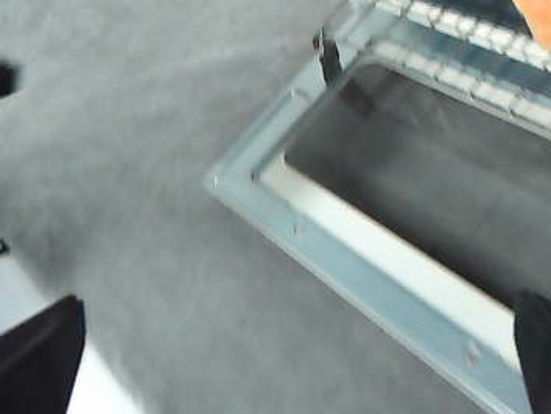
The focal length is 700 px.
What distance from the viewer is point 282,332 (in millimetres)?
415

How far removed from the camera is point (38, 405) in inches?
4.25

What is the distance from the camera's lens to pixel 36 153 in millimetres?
608

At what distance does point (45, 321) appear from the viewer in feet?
0.368

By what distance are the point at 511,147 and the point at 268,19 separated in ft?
0.784

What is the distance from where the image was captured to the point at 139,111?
0.572 m

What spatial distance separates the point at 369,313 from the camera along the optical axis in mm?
388

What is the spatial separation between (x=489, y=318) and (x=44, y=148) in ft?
1.349

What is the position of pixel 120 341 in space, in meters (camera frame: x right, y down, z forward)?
(-0.100, 0.086, 0.468)

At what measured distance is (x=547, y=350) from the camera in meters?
0.107

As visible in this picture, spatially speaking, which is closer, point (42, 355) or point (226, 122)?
point (42, 355)

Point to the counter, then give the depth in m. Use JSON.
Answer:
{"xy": [131, 86], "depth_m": 0.594}

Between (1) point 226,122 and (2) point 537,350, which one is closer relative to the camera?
(2) point 537,350

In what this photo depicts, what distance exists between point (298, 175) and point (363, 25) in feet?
0.377

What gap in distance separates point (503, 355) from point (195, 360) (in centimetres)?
18.4

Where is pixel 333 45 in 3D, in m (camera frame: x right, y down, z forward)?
(0.040, -0.111, 0.475)

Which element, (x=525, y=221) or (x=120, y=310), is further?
(x=120, y=310)

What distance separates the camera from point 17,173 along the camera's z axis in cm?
60.8
